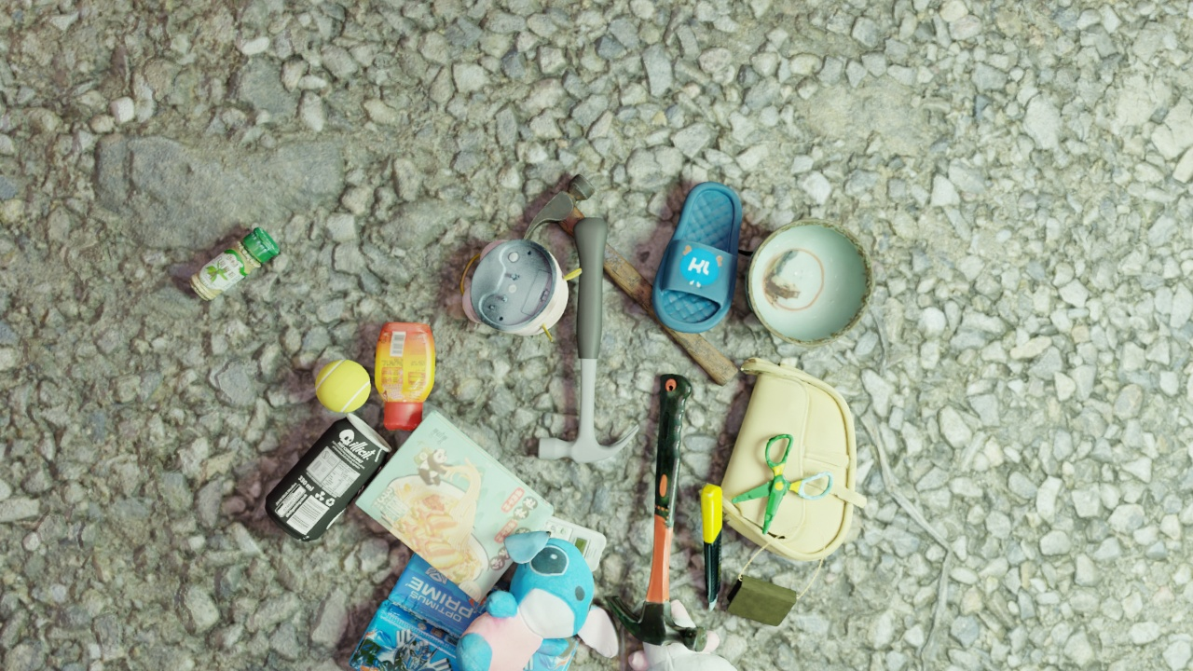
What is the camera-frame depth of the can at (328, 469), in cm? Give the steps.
Edges: (372, 428), (282, 529)
Physical span across the line of sight ≈ 16.4 cm
Apparent span = √((372 − 282)² + (529 − 428)²) = 135 px
Focal length ≈ 860 px
Distance = focal length × physical span ÷ apparent span = 860 × 16.4 ÷ 135 = 104.5 cm
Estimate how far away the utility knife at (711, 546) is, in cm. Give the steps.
Edges: (709, 484), (715, 607)
Physical span across the line of sight ≈ 15.4 cm
Apparent span = √((715 − 709)² + (607 − 484)²) = 123 px
Distance = focal length × physical span ÷ apparent span = 860 × 15.4 ÷ 123 = 107.7 cm
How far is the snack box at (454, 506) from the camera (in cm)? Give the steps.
Edges: (388, 460), (512, 562)
Physical span across the line of sight ≈ 19.6 cm
Apparent span = √((512 − 388)² + (562 − 460)²) = 161 px
Distance = focal length × physical span ÷ apparent span = 860 × 19.6 ÷ 161 = 104.7 cm
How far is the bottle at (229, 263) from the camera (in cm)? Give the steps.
Edges: (194, 292), (271, 237)
Physical span across the line of sight ≈ 11.8 cm
Apparent span = √((271 − 194)² + (292 − 237)²) = 95 px
Distance = focal length × physical span ÷ apparent span = 860 × 11.8 ÷ 95 = 106.8 cm
